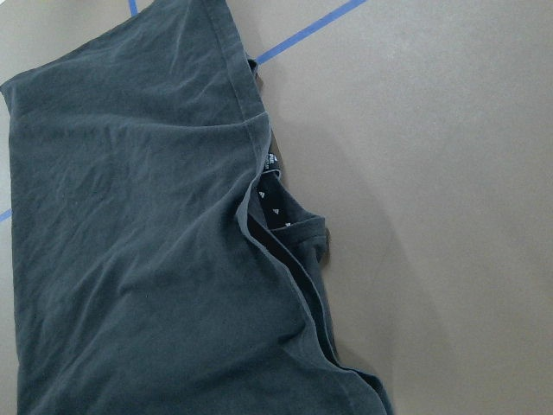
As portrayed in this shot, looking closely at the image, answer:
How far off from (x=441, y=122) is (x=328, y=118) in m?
0.092

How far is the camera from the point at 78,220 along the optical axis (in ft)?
1.414

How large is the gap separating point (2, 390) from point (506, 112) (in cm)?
54.2

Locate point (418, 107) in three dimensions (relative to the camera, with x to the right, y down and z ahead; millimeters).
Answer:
(111, -77, 314)

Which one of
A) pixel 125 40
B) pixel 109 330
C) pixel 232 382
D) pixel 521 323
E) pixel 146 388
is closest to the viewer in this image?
pixel 521 323

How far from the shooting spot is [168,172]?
0.375 meters

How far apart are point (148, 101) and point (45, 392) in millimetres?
307

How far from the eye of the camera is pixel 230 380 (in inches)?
12.03

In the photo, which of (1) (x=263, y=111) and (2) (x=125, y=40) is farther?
(2) (x=125, y=40)

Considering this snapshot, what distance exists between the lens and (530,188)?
0.873 feet

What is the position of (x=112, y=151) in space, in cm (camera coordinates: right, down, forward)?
(-17.6, -5.8, 42.8)

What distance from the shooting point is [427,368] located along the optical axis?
0.263 m

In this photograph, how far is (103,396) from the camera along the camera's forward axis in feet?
1.139

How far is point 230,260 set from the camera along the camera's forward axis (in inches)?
11.90

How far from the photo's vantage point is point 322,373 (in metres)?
0.278

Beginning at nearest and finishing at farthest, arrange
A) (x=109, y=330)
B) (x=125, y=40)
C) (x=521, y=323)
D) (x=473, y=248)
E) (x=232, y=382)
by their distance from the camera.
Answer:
1. (x=521, y=323)
2. (x=473, y=248)
3. (x=232, y=382)
4. (x=109, y=330)
5. (x=125, y=40)

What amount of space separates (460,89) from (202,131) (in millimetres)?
215

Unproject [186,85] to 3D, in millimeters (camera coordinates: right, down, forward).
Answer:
(-91, -120, 396)

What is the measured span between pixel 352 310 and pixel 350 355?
3.1 cm

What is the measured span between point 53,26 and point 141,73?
0.824 ft

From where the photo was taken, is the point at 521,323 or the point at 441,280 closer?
the point at 521,323

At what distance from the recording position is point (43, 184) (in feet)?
1.555

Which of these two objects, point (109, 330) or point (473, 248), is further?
point (109, 330)
